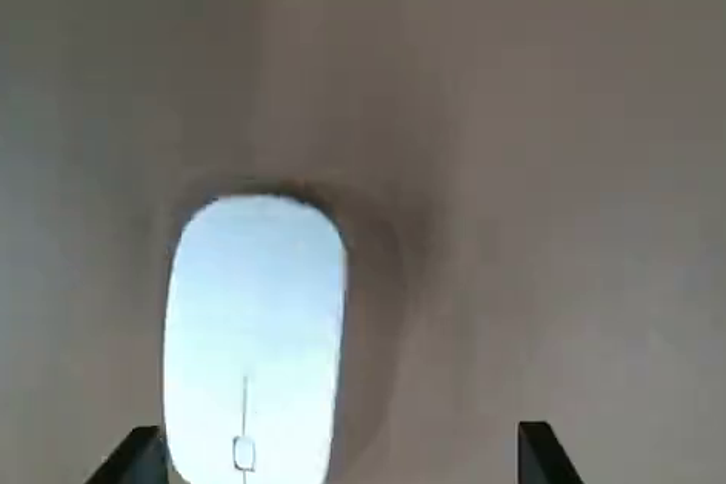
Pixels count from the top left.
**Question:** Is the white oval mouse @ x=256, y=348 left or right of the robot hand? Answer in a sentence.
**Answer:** Measured against the claw, the white oval mouse @ x=256, y=348 lies left.

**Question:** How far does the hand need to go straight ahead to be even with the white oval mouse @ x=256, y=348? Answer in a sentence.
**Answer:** Projected onto the approach axis, the distance from the fingertips to the white oval mouse @ x=256, y=348 comes to 0.026 m.

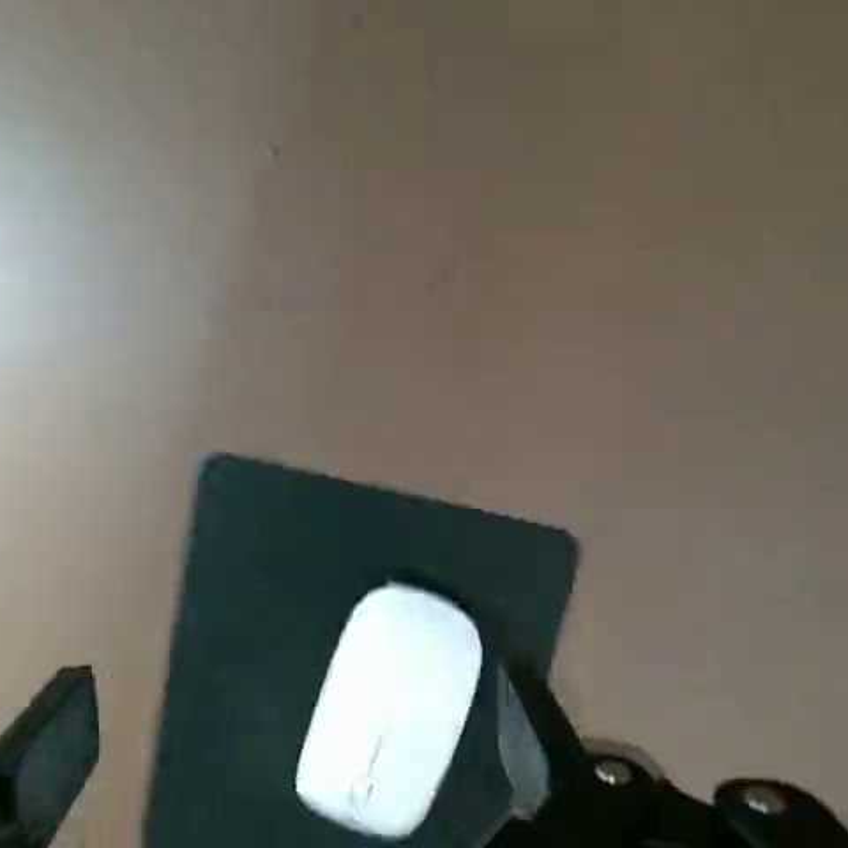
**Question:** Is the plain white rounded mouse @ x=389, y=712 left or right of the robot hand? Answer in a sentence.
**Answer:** Measured against the claw, the plain white rounded mouse @ x=389, y=712 lies right.

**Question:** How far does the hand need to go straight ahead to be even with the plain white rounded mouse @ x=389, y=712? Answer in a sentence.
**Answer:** Projected onto the approach axis, the distance from the fingertips to the plain white rounded mouse @ x=389, y=712 comes to 0.101 m.

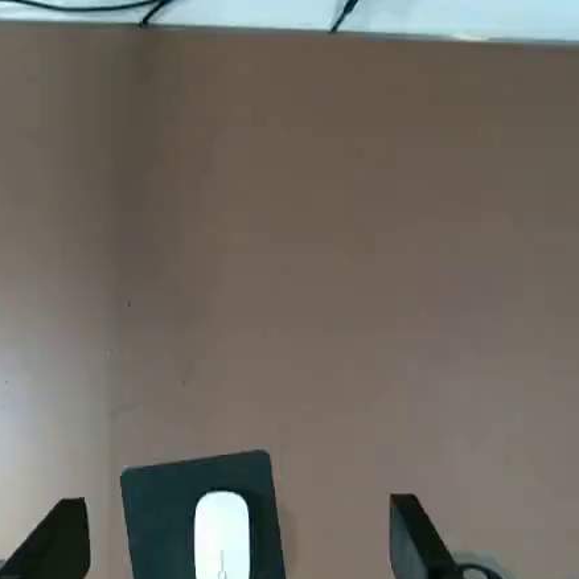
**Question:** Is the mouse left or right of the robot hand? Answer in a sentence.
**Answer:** Measured against the claw, the mouse lies left.

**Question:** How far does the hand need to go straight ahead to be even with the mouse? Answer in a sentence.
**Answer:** Projected onto the approach axis, the distance from the fingertips to the mouse comes to 0.338 m.

